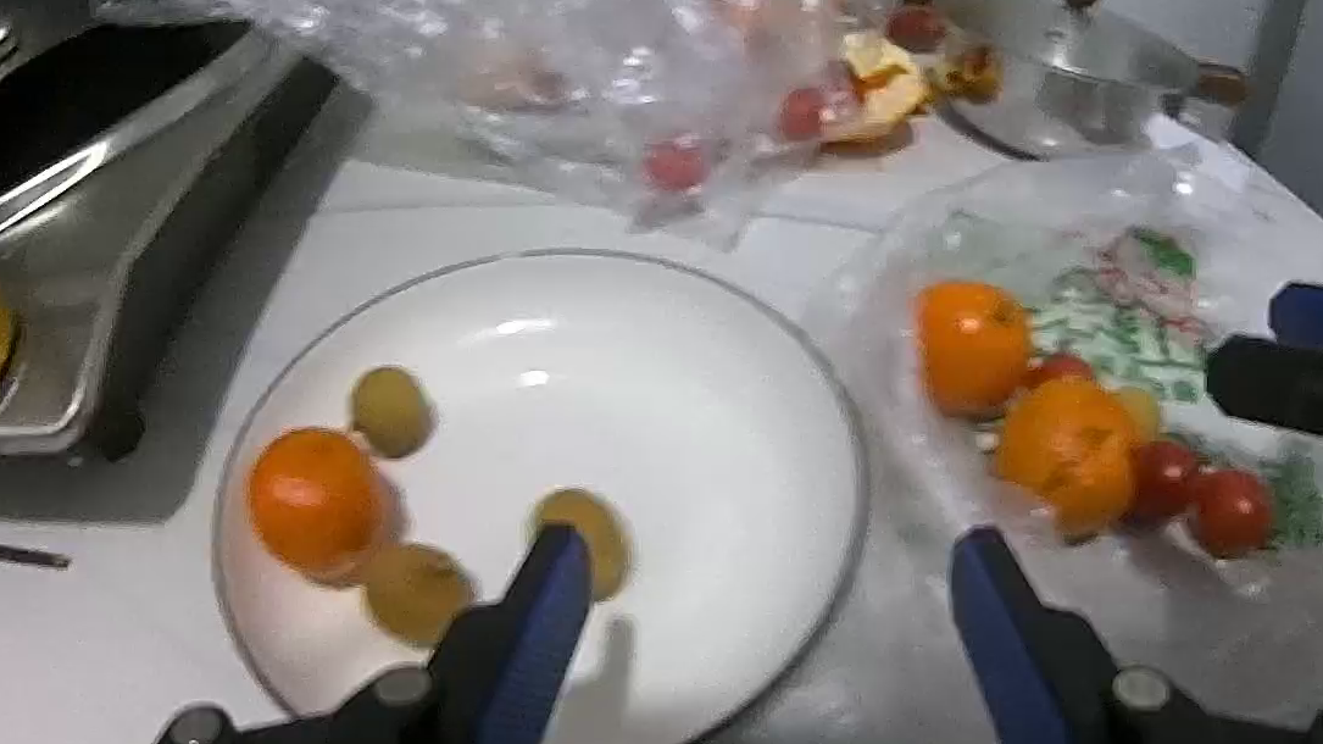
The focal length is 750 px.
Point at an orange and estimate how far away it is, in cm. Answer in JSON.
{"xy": [976, 345], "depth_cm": 21.8}
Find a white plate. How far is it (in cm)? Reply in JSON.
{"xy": [644, 384], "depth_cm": 23.5}
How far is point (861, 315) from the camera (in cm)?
22.4
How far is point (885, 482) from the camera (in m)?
0.20
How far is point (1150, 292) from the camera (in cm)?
28.1
